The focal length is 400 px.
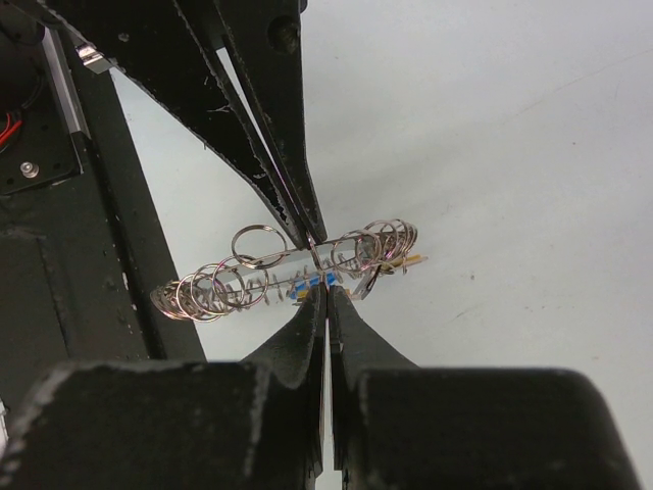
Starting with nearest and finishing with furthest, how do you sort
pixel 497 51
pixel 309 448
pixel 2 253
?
pixel 309 448 → pixel 2 253 → pixel 497 51

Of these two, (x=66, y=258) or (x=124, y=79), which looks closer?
(x=66, y=258)

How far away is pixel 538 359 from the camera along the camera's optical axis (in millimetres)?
358

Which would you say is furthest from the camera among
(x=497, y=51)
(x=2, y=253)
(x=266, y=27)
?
(x=497, y=51)

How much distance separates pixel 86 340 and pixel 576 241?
45.6 centimetres

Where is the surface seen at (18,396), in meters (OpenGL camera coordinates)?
(-0.251, -0.119, -0.318)

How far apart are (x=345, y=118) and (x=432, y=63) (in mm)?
114

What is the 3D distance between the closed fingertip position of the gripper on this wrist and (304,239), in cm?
2.2

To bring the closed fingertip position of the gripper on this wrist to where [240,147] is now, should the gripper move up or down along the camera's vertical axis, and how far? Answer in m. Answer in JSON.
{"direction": "up", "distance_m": 0.047}

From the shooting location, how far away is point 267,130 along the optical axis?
116 millimetres

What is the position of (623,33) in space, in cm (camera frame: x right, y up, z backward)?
(32.7, 24.0, -44.1)

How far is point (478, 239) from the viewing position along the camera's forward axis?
0.378 m

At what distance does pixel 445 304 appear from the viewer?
362 mm

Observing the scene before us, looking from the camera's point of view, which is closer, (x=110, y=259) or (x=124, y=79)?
(x=110, y=259)

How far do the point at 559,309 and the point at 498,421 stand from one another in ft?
1.297

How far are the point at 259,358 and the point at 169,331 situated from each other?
295 mm

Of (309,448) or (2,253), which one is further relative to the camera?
(2,253)

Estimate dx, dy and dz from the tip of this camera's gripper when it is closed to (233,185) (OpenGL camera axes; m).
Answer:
(-0.090, 0.076, -0.222)

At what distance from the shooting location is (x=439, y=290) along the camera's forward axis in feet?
1.196

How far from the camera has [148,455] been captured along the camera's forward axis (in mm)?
30

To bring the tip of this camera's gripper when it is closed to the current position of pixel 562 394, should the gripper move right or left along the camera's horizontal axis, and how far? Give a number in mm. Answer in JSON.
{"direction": "right", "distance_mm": 20}

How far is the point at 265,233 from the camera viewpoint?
0.364 metres

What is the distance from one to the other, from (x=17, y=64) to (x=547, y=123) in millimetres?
502

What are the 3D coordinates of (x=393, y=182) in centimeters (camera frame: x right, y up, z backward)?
(6.0, 6.4, -38.3)

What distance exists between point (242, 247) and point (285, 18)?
0.277 metres

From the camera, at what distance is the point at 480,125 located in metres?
0.404

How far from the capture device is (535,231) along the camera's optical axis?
15.12 inches
